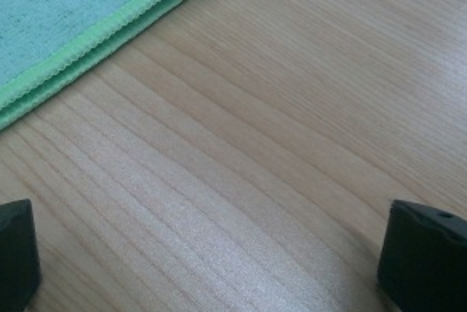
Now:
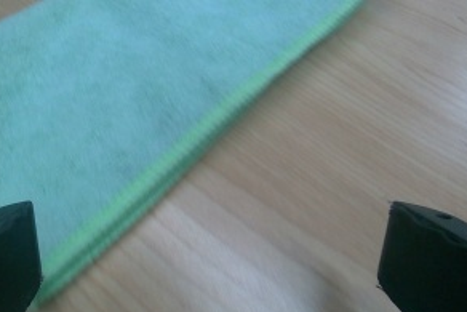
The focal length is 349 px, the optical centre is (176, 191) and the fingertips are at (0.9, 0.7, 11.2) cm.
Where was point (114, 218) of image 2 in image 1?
[56, 70]
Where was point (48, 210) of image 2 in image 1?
out of view
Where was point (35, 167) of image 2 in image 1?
out of view
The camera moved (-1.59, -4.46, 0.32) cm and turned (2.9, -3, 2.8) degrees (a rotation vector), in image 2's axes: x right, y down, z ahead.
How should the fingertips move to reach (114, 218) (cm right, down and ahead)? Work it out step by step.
In image 1: (56, 70)
Lens distortion: small
Corrected for the turn = (56, 70) rotated by (-2.9, 3, -2.8) degrees = (73, 97)
Disparity in y = 97 - 218 = -121 px
Pixels from centre = 97 - 191 = -94 px
Depth = (focal length · move down - pixels from centre · move ahead) / disparity = (349 · (-4.46) - (-94) · 0.32) / (-121) = (-1556.54 - (-30.08)) / (-121) = -1526.46 / (-121) = 12.6 cm
Right of the camera = (x - centre x) · depth / focal length = (114 - 176) · 12.6 / 349 = -2.2 cm
Down from the camera = (y - centre y) · depth / focal length = (218 - 191) · 12.6 / 349 = 1.0 cm
Offset = (right, down, depth) - fingertips = (-2.2, 1.0, 12.6) - (0.9, 0.7, 11.2) = (-3.1, 0.3, 1.4) cm
Between the fingers? maybe
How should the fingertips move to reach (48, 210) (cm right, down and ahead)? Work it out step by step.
In image 1: out of view, so can't triangulate
Depth by eye ≈ 12.7 cm
Right of the camera = (x - centre x) · depth / focal length = (48 - 176) · 12.7 / 349 = -4.7 cm
Down from the camera = (y - centre y) · depth / focal length = (210 - 191) · 12.7 / 349 = 0.7 cm
Offset = (right, down, depth) - fingertips = (-4.7, 0.7, 12.7) - (0.9, 0.7, 11.2) = (-5.6, 0.0, 1.5) cm
Between the fingers? no
